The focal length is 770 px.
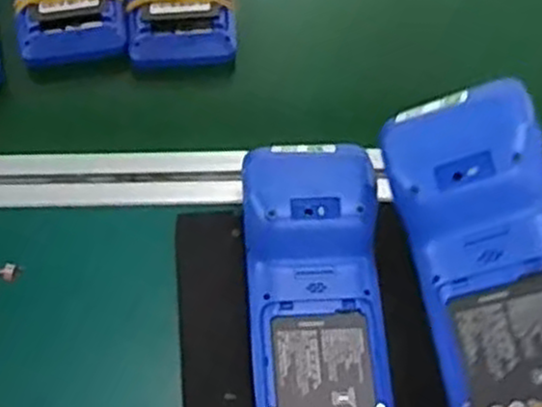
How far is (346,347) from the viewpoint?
458mm

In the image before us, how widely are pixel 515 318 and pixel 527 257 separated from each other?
33 mm

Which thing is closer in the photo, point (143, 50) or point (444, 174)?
point (444, 174)

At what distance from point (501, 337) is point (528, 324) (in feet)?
0.047

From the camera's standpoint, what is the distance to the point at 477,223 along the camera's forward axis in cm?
42.6

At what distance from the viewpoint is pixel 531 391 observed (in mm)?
395

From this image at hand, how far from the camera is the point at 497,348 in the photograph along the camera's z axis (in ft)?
1.340

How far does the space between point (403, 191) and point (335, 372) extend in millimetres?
113

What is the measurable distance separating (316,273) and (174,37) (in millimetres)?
222

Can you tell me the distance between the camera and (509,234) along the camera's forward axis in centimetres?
42.5

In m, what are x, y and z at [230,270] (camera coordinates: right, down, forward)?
(-0.027, 0.044, 0.499)

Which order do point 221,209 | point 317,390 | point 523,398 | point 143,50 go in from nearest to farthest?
point 523,398
point 317,390
point 221,209
point 143,50

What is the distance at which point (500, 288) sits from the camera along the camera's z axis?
0.420 meters

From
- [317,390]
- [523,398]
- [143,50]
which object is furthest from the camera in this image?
[143,50]

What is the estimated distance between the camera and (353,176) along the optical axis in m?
0.481

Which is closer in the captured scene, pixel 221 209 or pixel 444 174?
pixel 444 174

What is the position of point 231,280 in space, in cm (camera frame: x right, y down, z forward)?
(-2.5, 5.0, 49.6)

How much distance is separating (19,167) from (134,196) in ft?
0.289

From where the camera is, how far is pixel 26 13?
0.583 m

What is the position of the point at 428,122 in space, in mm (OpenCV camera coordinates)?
(86, -43, 438)

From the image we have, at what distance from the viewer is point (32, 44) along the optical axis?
22.53 inches

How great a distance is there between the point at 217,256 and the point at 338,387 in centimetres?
11.9

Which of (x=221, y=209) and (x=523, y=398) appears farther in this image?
(x=221, y=209)
